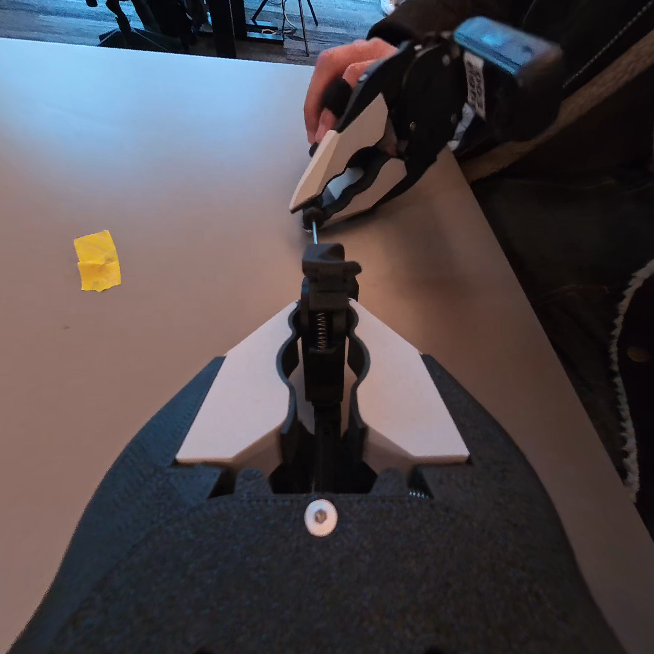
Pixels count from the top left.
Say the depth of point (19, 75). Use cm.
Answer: 29.8 cm
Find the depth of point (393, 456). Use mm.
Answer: 66 mm
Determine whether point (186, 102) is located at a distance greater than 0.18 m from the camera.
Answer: yes
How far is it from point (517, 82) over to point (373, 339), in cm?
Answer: 17.4 cm
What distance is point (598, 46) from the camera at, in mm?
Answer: 217 mm
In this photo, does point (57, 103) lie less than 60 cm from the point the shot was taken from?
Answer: yes
